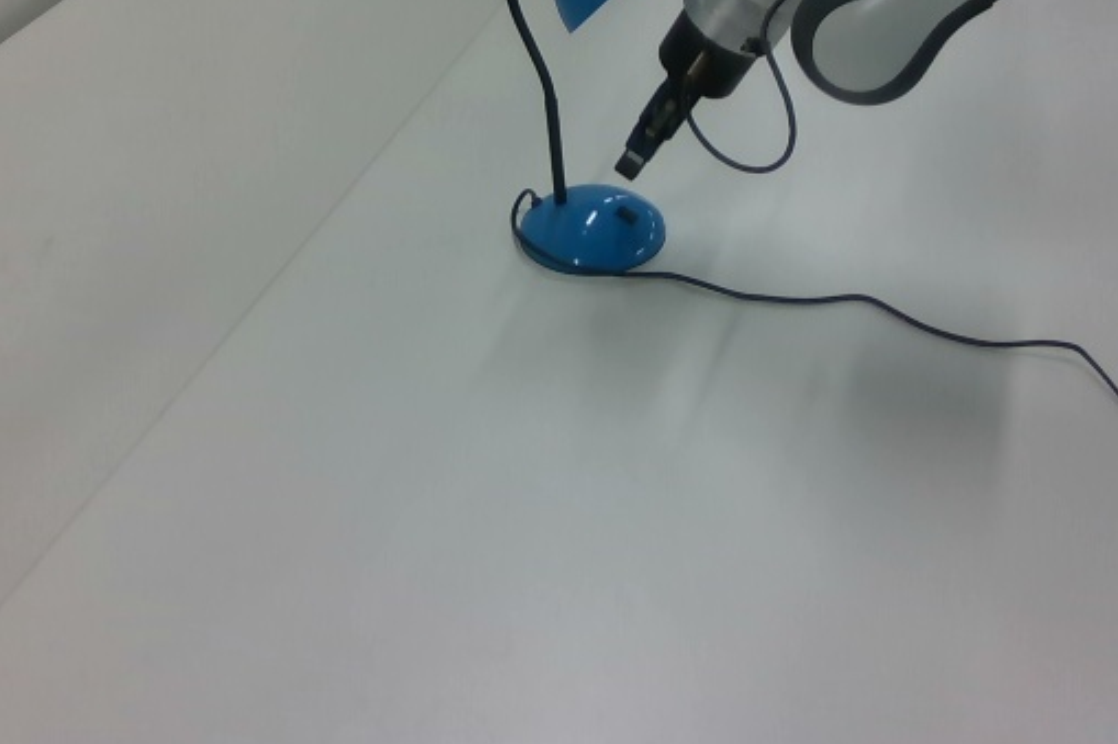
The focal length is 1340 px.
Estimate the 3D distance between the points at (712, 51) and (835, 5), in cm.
16.4
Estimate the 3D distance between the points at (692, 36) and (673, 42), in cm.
2.4
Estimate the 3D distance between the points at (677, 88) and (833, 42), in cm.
19.6
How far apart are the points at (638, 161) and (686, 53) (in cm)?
13.3
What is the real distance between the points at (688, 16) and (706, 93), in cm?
6.5
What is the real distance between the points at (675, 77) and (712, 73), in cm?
3.2
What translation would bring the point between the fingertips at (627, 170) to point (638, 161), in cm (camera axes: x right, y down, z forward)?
0.7, -0.6, -2.7
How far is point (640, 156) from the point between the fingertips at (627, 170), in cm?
3.3
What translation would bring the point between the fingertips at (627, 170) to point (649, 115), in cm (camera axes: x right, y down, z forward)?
1.3, -4.3, -5.6
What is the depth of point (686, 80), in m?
1.110
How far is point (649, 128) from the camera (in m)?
1.125
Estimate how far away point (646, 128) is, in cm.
112.6
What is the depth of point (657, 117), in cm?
112.8
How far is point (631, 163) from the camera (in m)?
1.207
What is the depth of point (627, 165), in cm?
121.3
